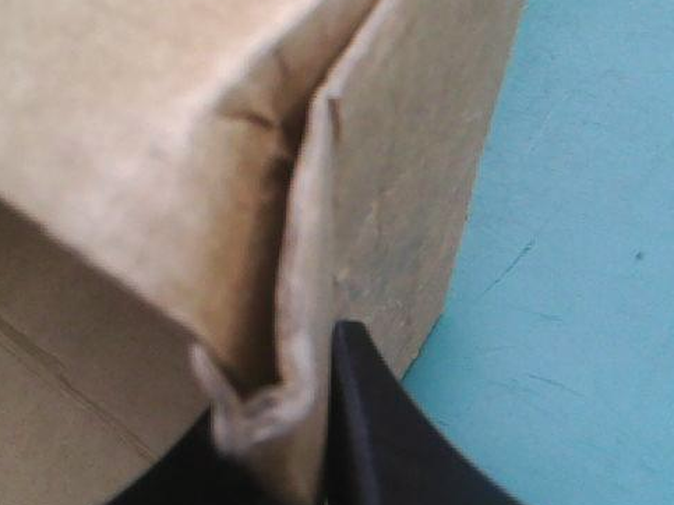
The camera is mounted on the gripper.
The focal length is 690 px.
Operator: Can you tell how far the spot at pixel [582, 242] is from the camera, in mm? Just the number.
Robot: 246
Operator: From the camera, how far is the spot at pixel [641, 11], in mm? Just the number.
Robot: 271
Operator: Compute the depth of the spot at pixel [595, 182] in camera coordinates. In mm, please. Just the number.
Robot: 253
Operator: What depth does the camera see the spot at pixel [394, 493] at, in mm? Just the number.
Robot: 73
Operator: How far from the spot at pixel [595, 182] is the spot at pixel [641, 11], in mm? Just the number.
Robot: 76
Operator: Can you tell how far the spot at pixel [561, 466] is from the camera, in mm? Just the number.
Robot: 227
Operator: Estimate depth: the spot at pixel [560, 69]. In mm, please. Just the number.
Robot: 268
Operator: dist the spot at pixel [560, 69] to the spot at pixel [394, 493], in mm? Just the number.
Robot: 231
